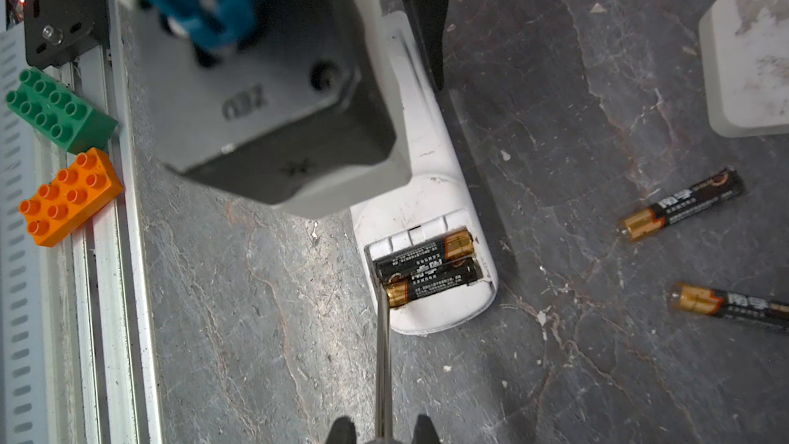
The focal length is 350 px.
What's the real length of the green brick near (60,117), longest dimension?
0.070 m

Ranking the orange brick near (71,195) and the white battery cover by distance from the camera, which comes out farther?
the orange brick

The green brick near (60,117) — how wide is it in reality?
0.033 m

